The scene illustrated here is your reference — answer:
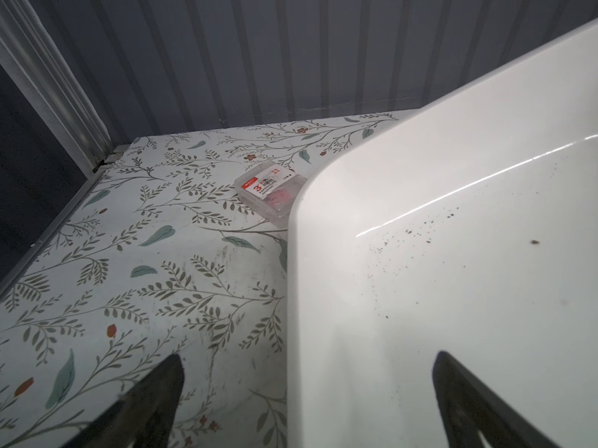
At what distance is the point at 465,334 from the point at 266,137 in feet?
1.043

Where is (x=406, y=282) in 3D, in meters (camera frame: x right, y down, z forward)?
(0.074, 0.038, 0.170)

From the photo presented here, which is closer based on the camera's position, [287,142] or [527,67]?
[527,67]

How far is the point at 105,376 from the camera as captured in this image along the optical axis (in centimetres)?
16.2

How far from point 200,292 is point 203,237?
0.057m

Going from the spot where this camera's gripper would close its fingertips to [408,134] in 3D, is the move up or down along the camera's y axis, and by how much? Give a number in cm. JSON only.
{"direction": "up", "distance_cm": 10.6}

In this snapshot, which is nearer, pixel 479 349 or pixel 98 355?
pixel 479 349

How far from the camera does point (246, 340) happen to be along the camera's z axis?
0.555 ft

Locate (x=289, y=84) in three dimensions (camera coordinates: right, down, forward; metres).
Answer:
(-0.014, -0.204, 0.393)

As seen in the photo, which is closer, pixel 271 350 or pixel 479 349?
pixel 479 349

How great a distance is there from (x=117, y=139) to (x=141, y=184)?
7.42 inches

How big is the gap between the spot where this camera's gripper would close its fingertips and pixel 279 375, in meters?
0.070

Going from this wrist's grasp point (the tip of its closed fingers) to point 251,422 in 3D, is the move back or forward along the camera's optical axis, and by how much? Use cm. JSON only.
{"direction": "forward", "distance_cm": 4.3}

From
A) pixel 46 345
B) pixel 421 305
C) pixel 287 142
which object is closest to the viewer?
pixel 421 305

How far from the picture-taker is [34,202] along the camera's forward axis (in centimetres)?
33.1

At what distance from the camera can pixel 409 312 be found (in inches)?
6.26

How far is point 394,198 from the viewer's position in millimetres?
192

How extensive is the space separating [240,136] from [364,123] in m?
0.184

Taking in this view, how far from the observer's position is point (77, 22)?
0.333 metres

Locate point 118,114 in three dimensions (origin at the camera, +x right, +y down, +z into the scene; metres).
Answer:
(-0.285, -0.163, 0.407)

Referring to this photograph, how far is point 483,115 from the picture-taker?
16.0cm

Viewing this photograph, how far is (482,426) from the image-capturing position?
0.068m

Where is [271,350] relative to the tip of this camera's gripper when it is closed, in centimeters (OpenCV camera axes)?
(-2.0, 2.6, 6.8)

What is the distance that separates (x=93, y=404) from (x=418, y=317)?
7.89 inches

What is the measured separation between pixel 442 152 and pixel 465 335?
0.368 ft

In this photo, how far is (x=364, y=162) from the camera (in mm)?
175

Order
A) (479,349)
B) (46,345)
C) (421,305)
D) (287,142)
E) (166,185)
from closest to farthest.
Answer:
1. (479,349)
2. (421,305)
3. (46,345)
4. (166,185)
5. (287,142)
